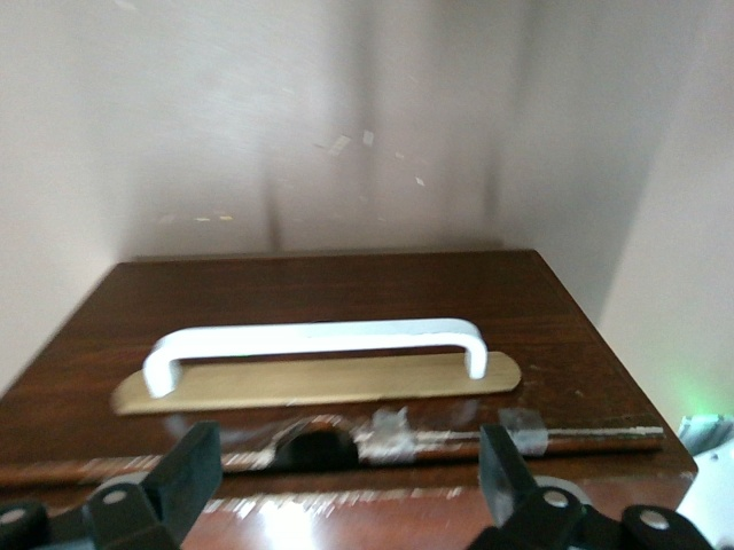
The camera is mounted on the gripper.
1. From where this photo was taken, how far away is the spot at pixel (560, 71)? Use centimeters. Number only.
29.9
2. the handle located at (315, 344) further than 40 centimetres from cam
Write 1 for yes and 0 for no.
0
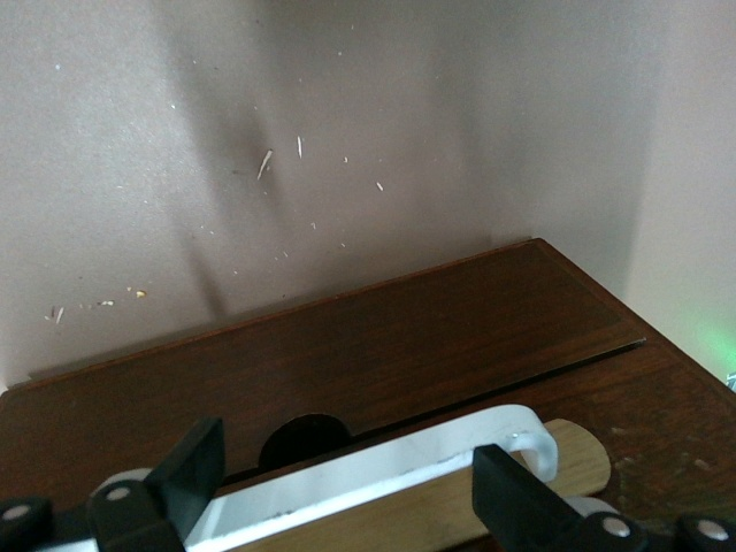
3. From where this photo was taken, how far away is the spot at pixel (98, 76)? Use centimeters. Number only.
19.9
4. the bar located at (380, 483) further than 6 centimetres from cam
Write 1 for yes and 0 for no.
1
